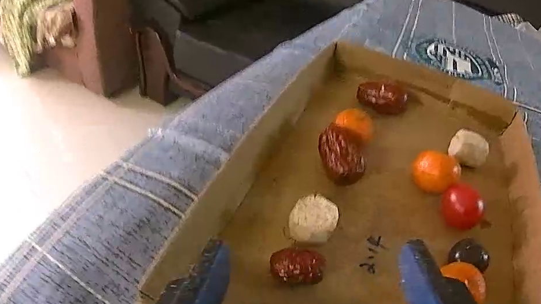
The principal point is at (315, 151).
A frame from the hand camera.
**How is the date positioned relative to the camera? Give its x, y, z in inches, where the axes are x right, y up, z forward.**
(-0.4, -2.3, 7.0)

